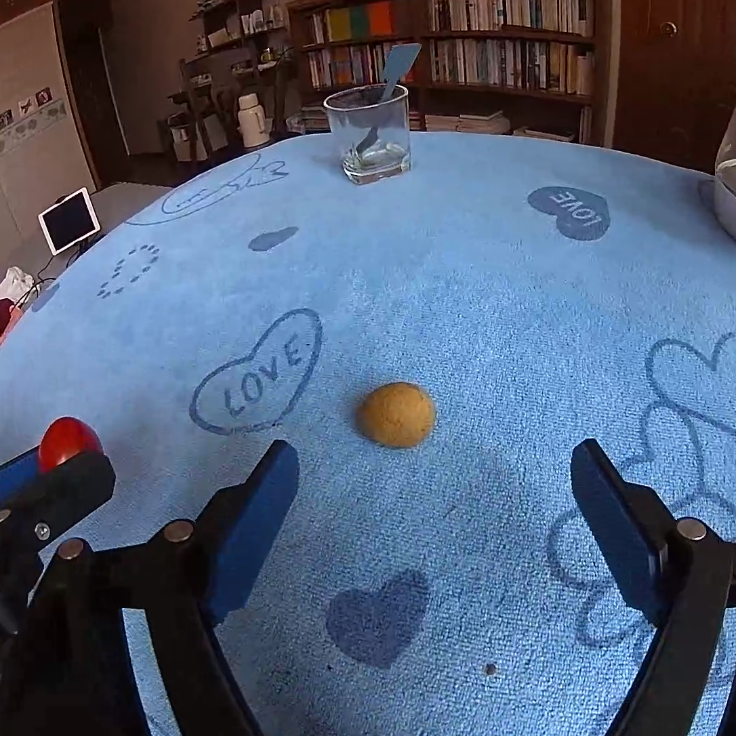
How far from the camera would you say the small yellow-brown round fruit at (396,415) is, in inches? 5.9 in
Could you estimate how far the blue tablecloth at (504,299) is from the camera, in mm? 214 mm
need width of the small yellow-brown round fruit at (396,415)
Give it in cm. 3.2 cm
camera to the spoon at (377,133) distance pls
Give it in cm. 31.8 cm
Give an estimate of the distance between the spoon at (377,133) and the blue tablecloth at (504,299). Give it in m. 0.200 m
